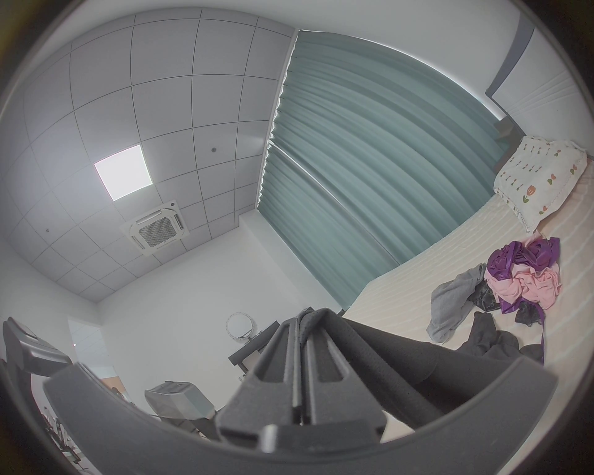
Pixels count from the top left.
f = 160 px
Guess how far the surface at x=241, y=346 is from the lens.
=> 7.9 feet
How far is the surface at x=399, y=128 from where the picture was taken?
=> 3.6 feet
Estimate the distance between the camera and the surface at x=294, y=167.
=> 7.3 feet
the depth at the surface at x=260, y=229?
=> 11.1 feet
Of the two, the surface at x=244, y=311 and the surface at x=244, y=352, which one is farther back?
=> The surface at x=244, y=311
